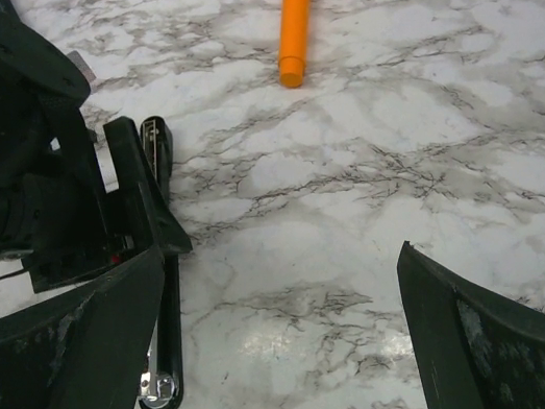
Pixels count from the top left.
Prompt: Checking: how far is pixel <258, 8> from my camera right now? In cm, please. A rough figure will do. Leave out the unit.
Response: 53

Prompt: am i right that pixel <33, 402> is further from camera than pixel <337, 339>
Response: No.

Prompt: how far is it pixel <33, 402> to pixel <263, 403>
In cm, please. A rough figure will do. Leave out the unit.
Response: 27

Prompt: How far does the camera sit from pixel <526, 217>? In cm, please. A rough figure will do. Leave out the unit.
Response: 34

Prompt: Estimate the camera's range to pixel <362, 236>. In cm, please. A rough figure will do. Leave out the unit.
Response: 36

